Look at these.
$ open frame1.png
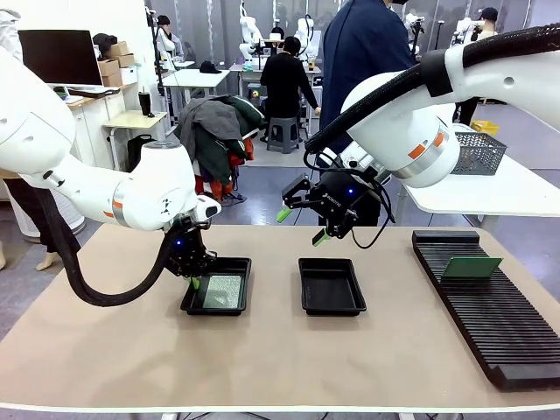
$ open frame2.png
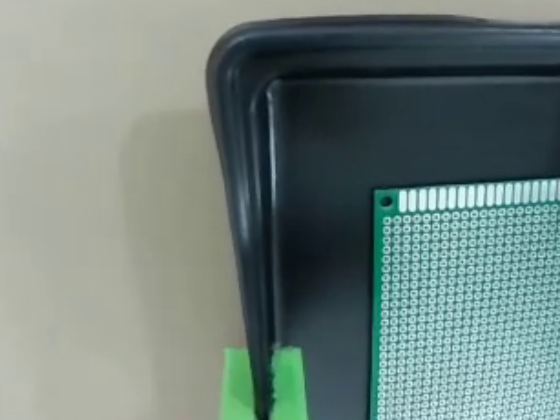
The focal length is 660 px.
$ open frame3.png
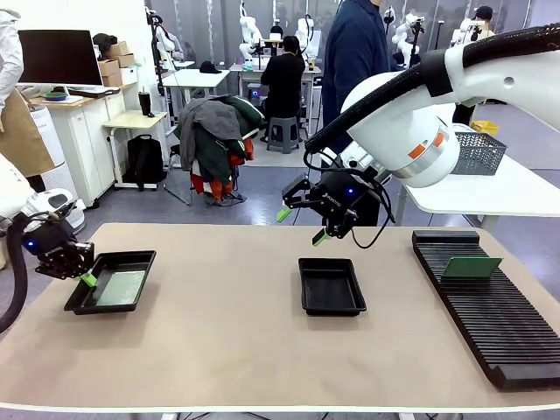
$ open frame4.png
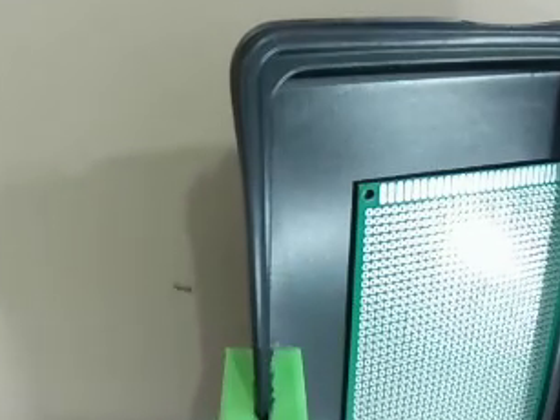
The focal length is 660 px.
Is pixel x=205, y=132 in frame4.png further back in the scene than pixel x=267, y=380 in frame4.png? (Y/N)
Y
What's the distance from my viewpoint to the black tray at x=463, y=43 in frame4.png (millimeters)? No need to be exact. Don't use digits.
One hundred thirty-three millimetres
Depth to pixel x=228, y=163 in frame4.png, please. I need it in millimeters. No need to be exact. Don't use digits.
One hundred eighty-four millimetres
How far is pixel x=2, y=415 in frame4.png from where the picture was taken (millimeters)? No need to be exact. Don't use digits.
One hundred seventy-seven millimetres
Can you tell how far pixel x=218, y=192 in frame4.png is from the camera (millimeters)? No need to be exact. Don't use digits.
One hundred eighty-five millimetres
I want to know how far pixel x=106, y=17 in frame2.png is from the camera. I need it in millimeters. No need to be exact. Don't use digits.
One hundred forty millimetres
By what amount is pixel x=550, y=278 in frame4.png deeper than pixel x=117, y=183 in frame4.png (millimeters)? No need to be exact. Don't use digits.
Thirty millimetres
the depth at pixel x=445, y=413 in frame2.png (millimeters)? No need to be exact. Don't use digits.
One hundred eighty-two millimetres
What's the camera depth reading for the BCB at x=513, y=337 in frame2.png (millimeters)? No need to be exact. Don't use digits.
One hundred seventy-six millimetres
